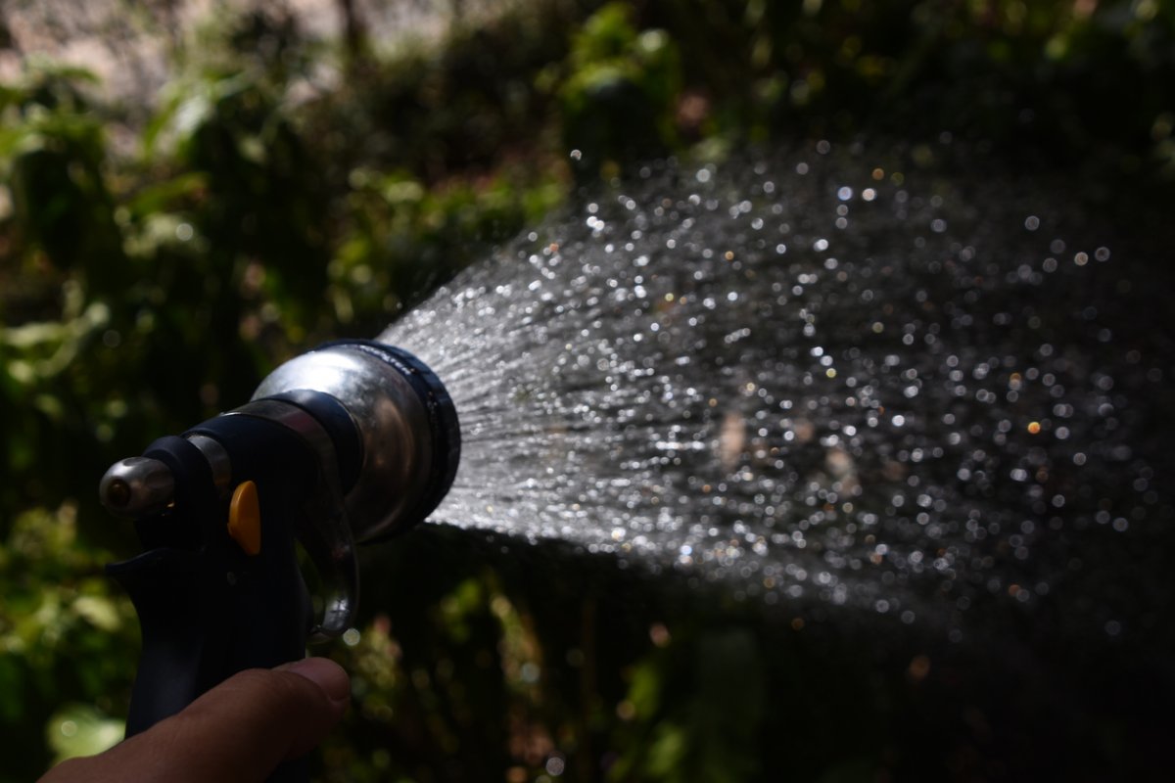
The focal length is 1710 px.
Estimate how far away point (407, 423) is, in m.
0.594
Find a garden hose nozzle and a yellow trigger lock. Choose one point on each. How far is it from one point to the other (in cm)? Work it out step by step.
Garden hose nozzle: at (271, 506), depth ≈ 53.4 cm
Yellow trigger lock: at (246, 518), depth ≈ 51.6 cm
Offset in the image plane ≈ 0.5 cm
Depth offset = 53.4 - 51.6 = 1.8 cm
Total distance = √(offset in the image plane² + depth offset²) = √(0.5² + 1.8²) = 1.9 cm
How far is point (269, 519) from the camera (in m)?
0.533
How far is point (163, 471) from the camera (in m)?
0.499
